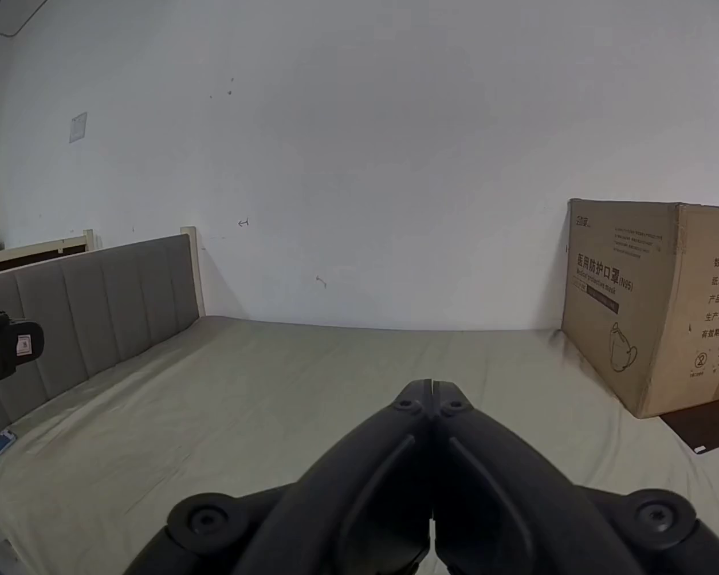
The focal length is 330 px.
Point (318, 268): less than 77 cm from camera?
No.
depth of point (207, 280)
In this image, the depth of point (207, 280) is roughly 137.3 cm.
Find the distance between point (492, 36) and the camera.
Looking through the camera, point (492, 36) is about 86.2 cm away.
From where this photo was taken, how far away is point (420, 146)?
The z-distance from the camera to point (420, 146) is 104.0 cm.
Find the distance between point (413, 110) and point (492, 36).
A string stretched from point (413, 110) to point (492, 36) would measure 42.2 cm.
